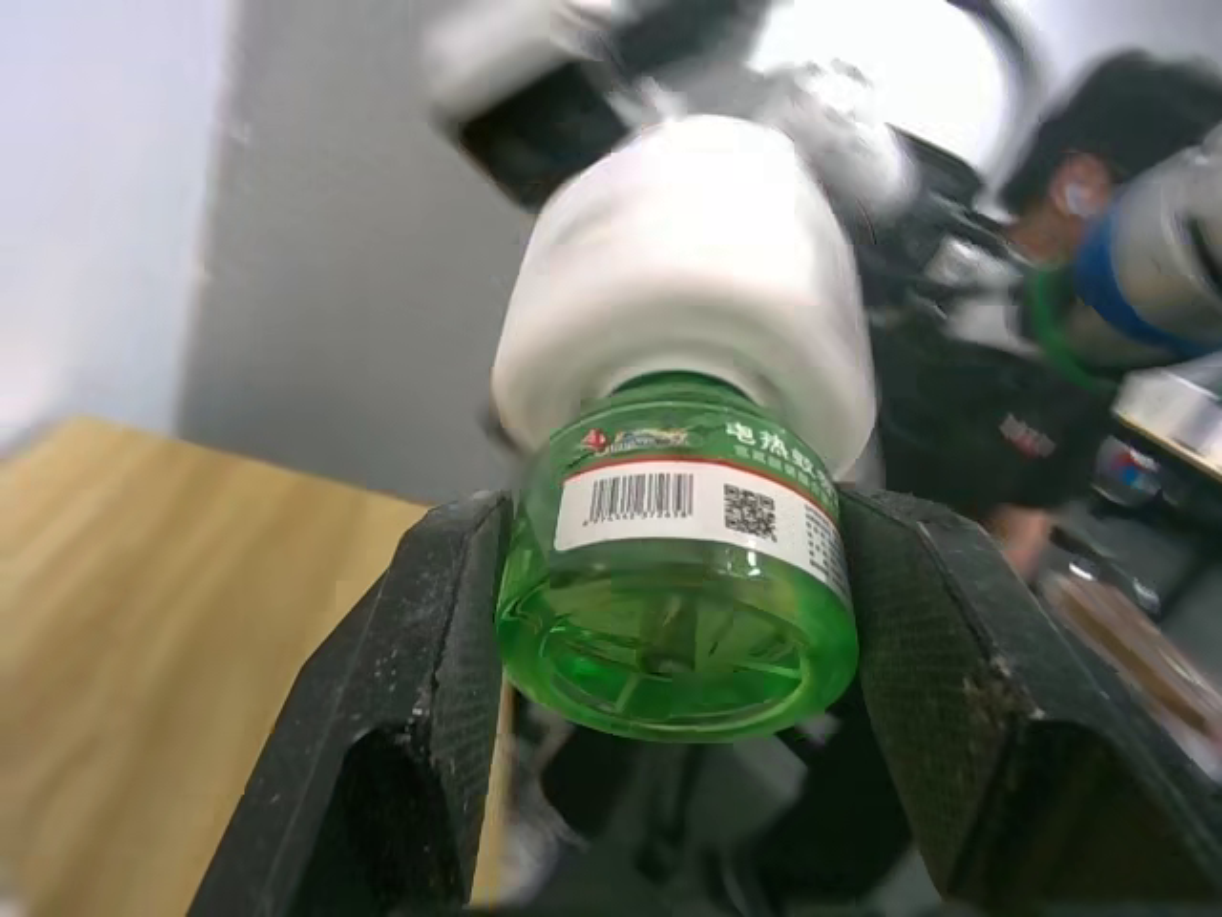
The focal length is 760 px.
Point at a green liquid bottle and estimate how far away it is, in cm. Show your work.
Location: (673, 610)
Edges: (508, 557), (841, 557)
Apparent size = 841 − 508 = 333 px
Actual size ≈ 3.6 cm
Distance from the camera = focal length × actual size ÷ apparent size = 760 × 3.6 ÷ 333 = 8.2 cm
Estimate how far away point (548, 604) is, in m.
0.080
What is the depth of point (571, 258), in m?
0.108
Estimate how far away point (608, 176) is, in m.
0.125
